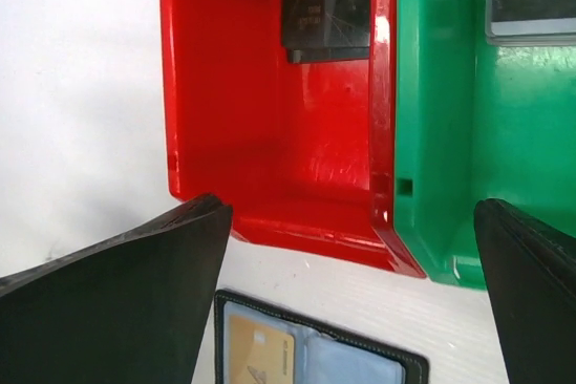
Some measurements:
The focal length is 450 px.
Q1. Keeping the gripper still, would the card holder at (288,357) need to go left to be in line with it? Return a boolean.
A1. false

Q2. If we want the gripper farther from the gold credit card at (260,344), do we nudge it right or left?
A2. right

